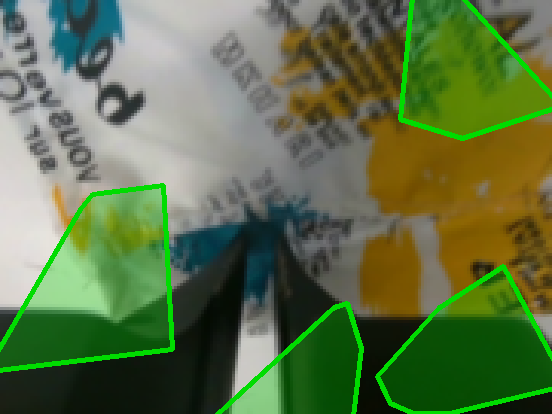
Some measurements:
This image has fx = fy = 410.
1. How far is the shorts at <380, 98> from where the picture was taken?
About 10.6 centimeters.
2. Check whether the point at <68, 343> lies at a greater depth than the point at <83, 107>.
No.
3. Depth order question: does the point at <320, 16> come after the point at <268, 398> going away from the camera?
No.
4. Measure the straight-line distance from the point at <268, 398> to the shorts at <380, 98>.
About 18.0 centimeters.
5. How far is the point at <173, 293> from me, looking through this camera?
About 9.3 centimeters.
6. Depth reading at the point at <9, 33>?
About 10.8 centimeters.
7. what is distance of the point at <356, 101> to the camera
About 10.7 centimeters.
